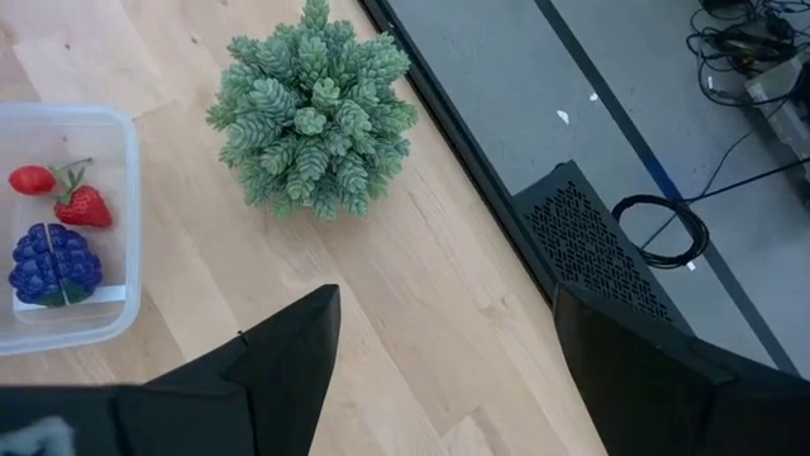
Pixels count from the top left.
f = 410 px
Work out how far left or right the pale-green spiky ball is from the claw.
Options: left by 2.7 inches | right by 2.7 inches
left by 2.7 inches
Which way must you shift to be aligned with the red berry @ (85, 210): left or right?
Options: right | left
left
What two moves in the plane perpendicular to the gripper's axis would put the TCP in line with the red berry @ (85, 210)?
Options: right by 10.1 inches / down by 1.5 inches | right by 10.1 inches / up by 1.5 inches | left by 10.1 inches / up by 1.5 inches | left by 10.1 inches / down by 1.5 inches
left by 10.1 inches / down by 1.5 inches
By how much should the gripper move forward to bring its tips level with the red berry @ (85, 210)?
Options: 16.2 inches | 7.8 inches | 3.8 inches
7.8 inches
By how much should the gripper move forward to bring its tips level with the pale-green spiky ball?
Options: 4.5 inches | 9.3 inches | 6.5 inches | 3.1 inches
6.5 inches
